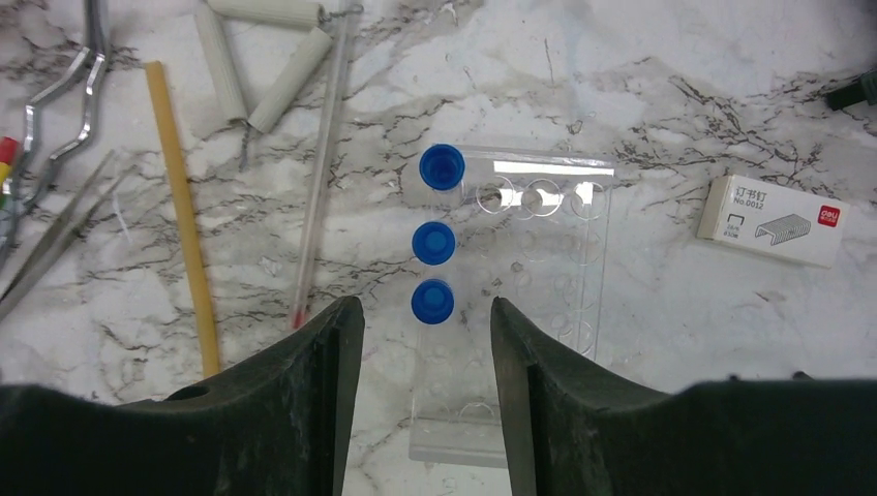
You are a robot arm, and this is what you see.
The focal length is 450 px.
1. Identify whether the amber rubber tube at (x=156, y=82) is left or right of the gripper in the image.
left
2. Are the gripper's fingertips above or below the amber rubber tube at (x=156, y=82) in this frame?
Below
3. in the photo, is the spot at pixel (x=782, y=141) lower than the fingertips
No
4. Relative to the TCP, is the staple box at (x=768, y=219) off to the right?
Yes
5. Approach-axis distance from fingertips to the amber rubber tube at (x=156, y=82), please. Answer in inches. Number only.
4.8
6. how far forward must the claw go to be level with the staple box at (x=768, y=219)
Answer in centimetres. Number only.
5.6
